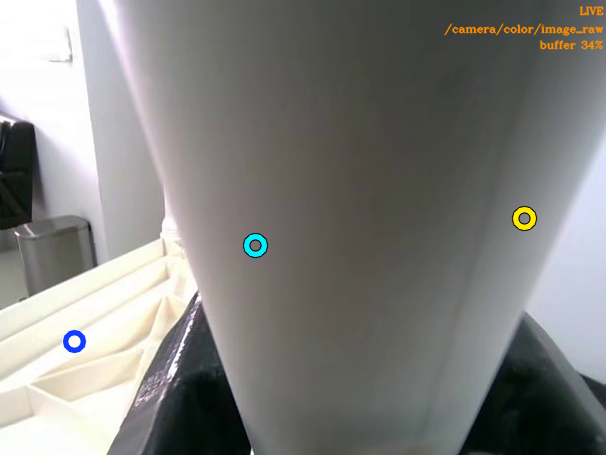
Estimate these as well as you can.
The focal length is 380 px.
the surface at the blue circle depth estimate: 427 mm
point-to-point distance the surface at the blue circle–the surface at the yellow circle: 492 mm
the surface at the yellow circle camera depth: 48 mm
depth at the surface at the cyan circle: 48 mm
